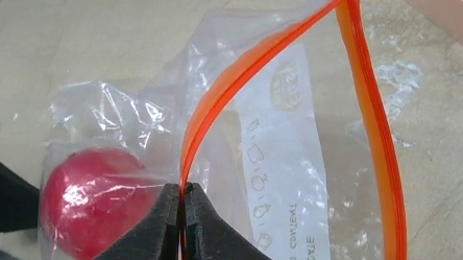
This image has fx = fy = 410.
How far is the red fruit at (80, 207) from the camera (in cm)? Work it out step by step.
Actual span ~ 7.6 cm
Endpoints: (47, 235), (138, 161)
Apparent span = sqrt((138 - 47)**2 + (235 - 161)**2) = 117 px
Distance from the camera = focal length * actual span / apparent span = 410 * 7.6 / 117 = 26.6 cm
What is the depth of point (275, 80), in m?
0.28
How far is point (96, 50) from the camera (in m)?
0.39
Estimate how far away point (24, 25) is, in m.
0.46
